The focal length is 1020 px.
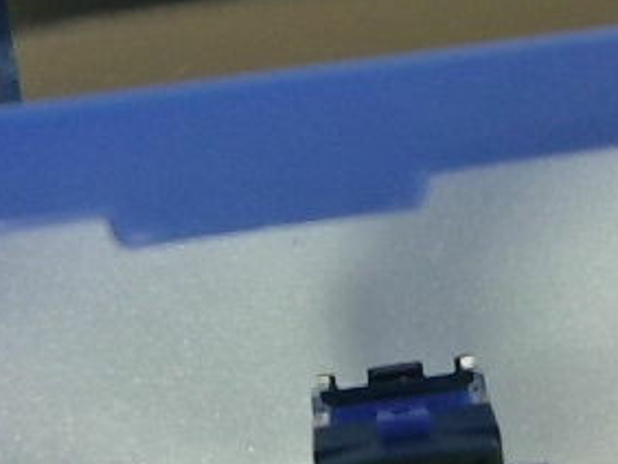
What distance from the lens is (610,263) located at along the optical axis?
8.26 inches

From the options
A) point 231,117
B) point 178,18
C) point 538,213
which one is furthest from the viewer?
point 178,18

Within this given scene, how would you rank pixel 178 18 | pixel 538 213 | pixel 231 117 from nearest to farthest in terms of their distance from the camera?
pixel 231 117 < pixel 538 213 < pixel 178 18

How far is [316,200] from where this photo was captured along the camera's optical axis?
0.096 metres

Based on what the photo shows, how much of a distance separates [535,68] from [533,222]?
118 millimetres

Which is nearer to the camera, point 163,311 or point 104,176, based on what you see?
point 104,176

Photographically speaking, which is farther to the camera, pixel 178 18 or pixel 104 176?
pixel 178 18

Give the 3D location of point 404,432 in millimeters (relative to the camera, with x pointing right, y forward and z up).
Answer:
(14, 153, -30)

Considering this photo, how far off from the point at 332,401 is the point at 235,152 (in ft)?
0.266

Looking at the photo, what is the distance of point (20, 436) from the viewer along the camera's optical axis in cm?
21.3

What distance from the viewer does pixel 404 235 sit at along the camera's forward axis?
20.9 centimetres

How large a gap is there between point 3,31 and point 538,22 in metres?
0.121

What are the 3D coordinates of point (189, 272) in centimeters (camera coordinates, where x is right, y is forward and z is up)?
(-2.4, 20.9, -0.8)

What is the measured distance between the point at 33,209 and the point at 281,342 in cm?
12.0

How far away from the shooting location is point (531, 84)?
9.4 centimetres

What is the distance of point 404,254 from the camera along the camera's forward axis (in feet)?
0.686

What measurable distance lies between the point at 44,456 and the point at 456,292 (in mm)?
90

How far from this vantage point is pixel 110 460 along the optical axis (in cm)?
21.4

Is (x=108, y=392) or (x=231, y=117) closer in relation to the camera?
(x=231, y=117)

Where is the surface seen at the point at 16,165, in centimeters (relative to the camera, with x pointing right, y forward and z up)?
(-2.7, 9.5, 0.6)

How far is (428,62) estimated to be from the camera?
0.094 meters

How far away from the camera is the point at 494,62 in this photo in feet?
0.308

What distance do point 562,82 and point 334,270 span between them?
0.119m
